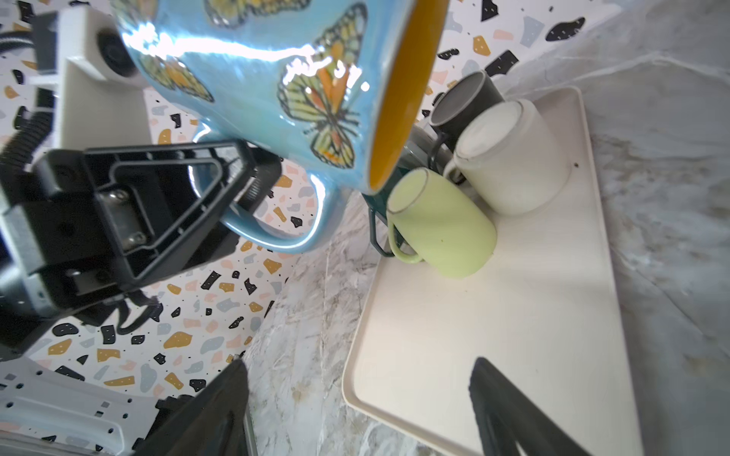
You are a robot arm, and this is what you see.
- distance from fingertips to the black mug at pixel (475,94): 29.7 cm
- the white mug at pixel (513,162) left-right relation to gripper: right
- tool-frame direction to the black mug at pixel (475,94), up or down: up
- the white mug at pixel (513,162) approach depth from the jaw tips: 17.2 cm
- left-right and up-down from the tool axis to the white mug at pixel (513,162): right: 13.8 cm, up: 3.3 cm
